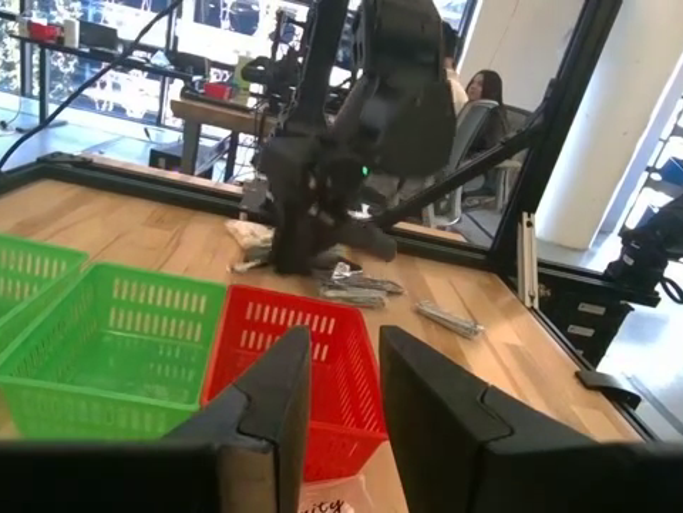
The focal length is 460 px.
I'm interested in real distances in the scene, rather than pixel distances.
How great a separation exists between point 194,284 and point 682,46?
13.703ft

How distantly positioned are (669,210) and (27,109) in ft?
14.887

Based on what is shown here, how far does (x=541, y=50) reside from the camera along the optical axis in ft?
11.999

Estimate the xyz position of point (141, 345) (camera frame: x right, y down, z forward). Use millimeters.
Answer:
(-162, 72, 361)

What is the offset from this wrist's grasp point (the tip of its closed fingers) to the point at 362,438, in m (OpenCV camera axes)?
(0.009, 0.083, 0.151)

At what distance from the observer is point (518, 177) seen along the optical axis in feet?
2.316

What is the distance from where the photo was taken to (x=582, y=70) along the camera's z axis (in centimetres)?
64.5

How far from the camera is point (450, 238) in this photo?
2.744ft

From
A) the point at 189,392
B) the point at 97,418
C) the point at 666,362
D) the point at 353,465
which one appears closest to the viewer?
the point at 97,418

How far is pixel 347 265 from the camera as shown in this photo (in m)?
0.599

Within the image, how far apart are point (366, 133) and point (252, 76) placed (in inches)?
67.18

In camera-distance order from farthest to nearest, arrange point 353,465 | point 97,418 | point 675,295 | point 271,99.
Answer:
point 271,99, point 675,295, point 353,465, point 97,418

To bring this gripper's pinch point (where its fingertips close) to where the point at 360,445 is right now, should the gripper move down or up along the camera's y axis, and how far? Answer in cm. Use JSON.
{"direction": "down", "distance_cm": 8.8}

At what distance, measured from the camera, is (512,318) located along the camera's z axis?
0.609 m

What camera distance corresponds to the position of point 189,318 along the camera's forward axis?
0.373 m

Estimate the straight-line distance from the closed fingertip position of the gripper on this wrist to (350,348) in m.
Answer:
0.268

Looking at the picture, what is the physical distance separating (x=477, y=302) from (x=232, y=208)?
0.379 meters

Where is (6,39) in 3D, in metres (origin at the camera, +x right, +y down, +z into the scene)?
(-2.746, -1.781, 3.569)

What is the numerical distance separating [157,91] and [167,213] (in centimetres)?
356.6

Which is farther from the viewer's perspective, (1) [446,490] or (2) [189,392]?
(2) [189,392]

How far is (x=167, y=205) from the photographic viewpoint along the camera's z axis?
0.682 metres

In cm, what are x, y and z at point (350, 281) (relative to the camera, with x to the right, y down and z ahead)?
(1.0, 3.0, 55.5)

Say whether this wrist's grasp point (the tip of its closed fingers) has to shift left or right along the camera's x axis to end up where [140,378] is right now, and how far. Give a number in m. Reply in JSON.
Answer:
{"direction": "left", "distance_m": 0.151}

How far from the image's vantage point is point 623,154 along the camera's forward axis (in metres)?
3.586

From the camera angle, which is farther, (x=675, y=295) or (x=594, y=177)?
(x=594, y=177)

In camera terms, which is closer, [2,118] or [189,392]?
[189,392]

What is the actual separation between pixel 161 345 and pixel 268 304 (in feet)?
0.307
